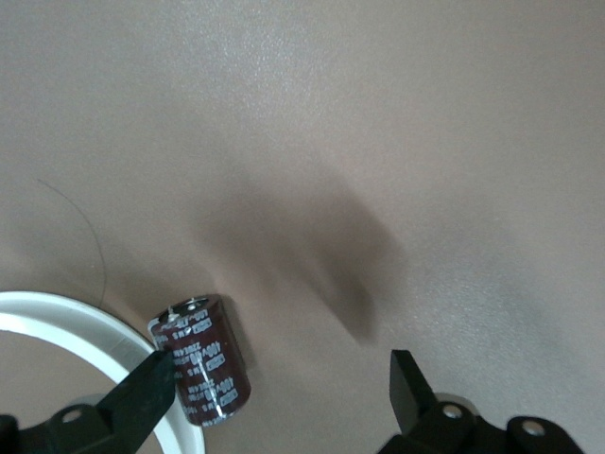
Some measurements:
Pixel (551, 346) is 0.0 cm above the table.
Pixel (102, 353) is 2.3 cm above the table.
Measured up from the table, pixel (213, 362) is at 2.6 cm.
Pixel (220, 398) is 2.7 cm above the table.
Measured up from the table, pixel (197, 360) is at 2.8 cm.
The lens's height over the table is 15.5 cm.
